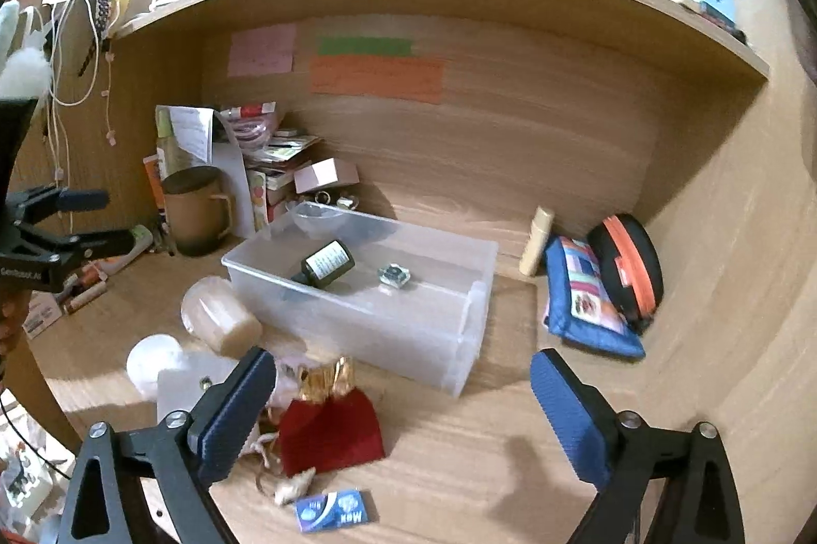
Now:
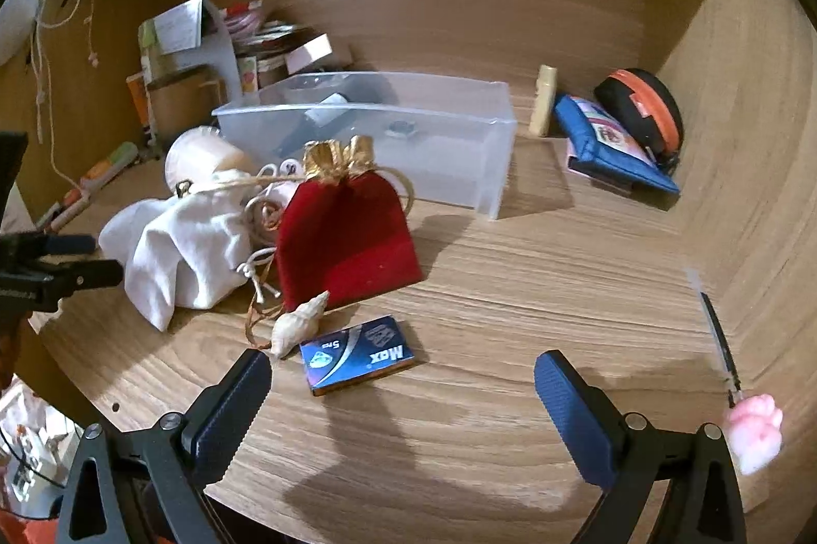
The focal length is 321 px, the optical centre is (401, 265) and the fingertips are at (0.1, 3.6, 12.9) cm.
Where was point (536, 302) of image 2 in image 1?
[469, 481]
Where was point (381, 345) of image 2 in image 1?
[348, 510]
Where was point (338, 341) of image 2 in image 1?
[320, 503]
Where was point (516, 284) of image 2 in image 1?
[458, 464]
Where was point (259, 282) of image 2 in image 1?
[266, 453]
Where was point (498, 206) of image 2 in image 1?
[463, 385]
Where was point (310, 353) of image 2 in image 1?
[301, 508]
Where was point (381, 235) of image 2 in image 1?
[355, 429]
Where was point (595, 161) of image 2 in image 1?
[565, 334]
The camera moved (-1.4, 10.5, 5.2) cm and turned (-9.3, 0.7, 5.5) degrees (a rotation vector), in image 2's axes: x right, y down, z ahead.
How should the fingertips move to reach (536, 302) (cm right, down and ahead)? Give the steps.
Match in image 1: (469, 481)
Lens distortion: too large to triangulate
Depth by eye ≈ 17.3 cm
Right of the camera ≈ 7.8 cm
Down from the camera ≈ 2.2 cm
From the fingertips = (right, down, depth) - fingertips = (7.8, 2.2, 17.3) - (0.1, 3.6, 12.9) = (7.7, -1.4, 4.4) cm
Between the fingers? no
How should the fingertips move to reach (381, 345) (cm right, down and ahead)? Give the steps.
Match in image 1: (348, 510)
Lens distortion: too large to triangulate
Depth by eye ≈ 14.2 cm
Right of the camera = (x - centre x) · depth / focal length = (381 - 401) · 14.2 / 321 = -0.9 cm
Down from the camera = (y - centre y) · depth / focal length = (345 - 265) · 14.2 / 321 = 3.5 cm
From the fingertips = (right, down, depth) - fingertips = (-0.9, 3.5, 14.2) - (0.1, 3.6, 12.9) = (-1.0, -0.1, 1.3) cm
Between the fingers? maybe
